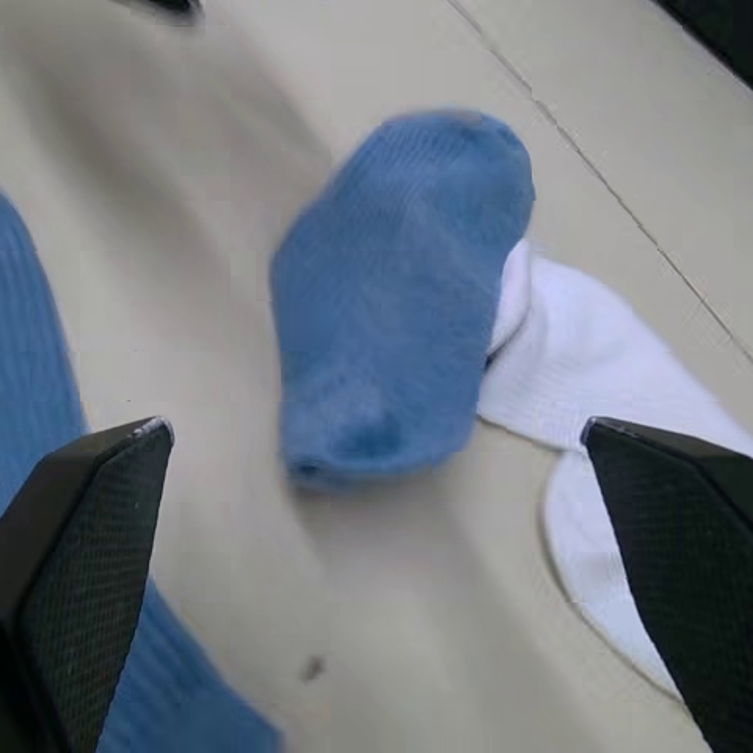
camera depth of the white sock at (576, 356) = 210 mm
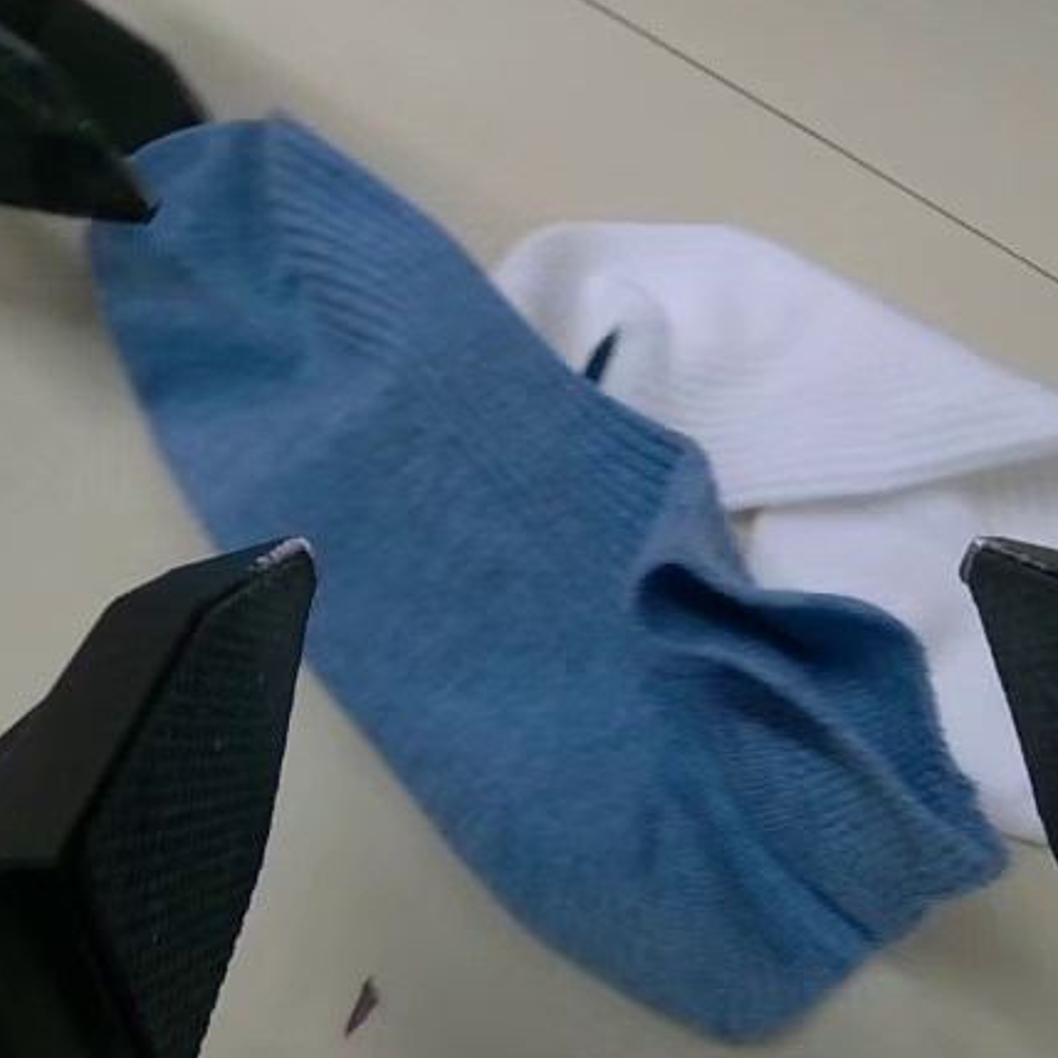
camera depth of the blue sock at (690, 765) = 151 mm
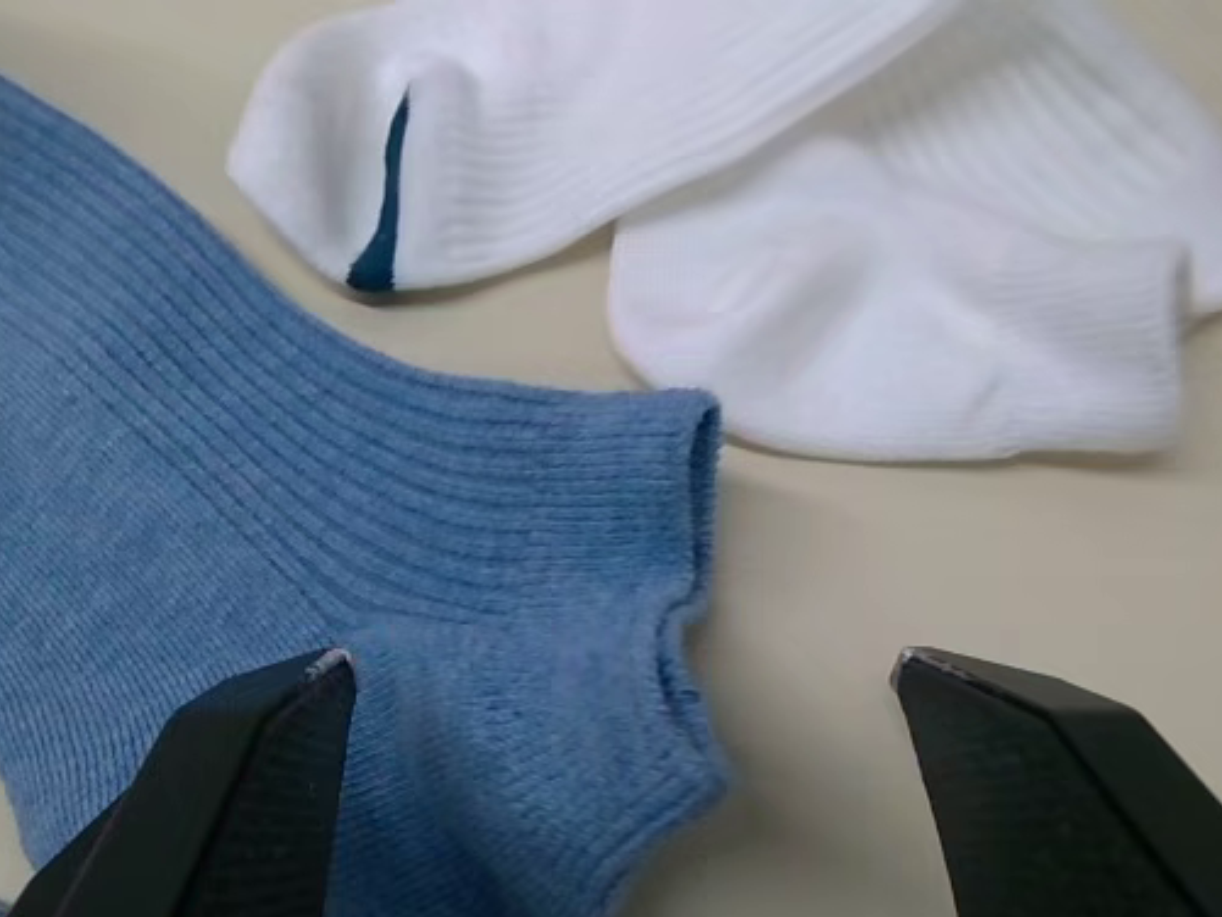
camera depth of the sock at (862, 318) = 136 mm
